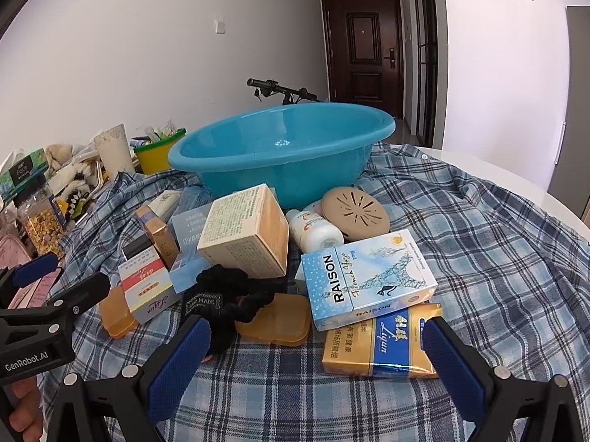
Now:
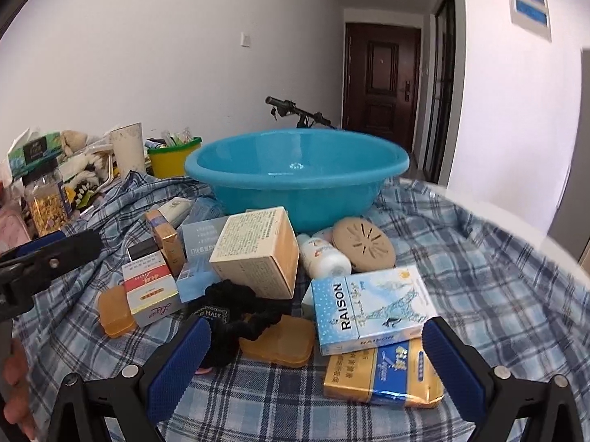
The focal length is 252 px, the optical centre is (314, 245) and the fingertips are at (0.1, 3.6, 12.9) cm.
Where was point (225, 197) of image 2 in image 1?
[212, 183]
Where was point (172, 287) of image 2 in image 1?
[166, 280]
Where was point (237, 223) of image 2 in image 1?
[221, 206]
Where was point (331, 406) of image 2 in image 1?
[333, 383]
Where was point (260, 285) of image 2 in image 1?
[251, 265]
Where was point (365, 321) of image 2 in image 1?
[358, 292]
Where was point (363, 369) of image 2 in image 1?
[362, 342]
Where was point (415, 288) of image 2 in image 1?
[409, 252]
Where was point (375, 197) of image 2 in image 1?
[364, 164]
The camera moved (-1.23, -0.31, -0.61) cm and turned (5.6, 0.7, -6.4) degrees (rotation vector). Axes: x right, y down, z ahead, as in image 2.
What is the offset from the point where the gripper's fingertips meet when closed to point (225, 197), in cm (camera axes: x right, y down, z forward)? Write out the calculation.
Match in image 1: (212, 183)
Lens distortion: small
Without the rotation = (212, 183) rotated by (-5.6, -0.7, 6.4) degrees = (217, 197)
Shift in x = 217 - 225 = -8 px, too small to triangulate
Depth ≈ 29.1 cm
Right of the camera ≈ -10.8 cm
Down from the camera ≈ -5.8 cm
From the fingertips = (right, down, depth) - fingertips = (-10.8, -5.8, 29.1) - (0.1, 3.6, 12.9) = (-10.9, -9.4, 16.2) cm
Between the fingers? no
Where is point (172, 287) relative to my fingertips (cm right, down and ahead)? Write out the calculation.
Match in image 1: (166, 280)
Lens distortion: too large to triangulate
Depth ≈ 21.1 cm
Right of the camera ≈ -13.6 cm
Down from the camera ≈ 4.1 cm
From the fingertips = (right, down, depth) - fingertips = (-13.6, 4.1, 21.1) - (0.1, 3.6, 12.9) = (-13.7, 0.5, 8.2) cm
Between the fingers? no
